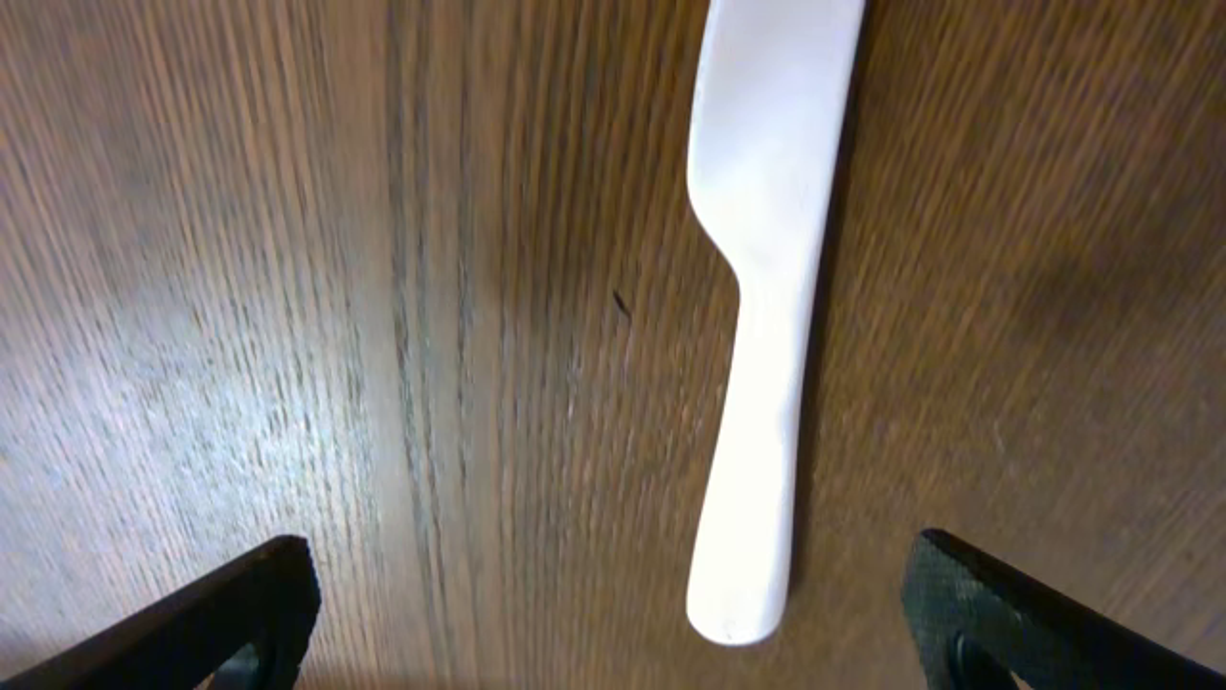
The camera is separated from the handle by 13.8 centimetres.
The true width of the handle is 1.5 centimetres.
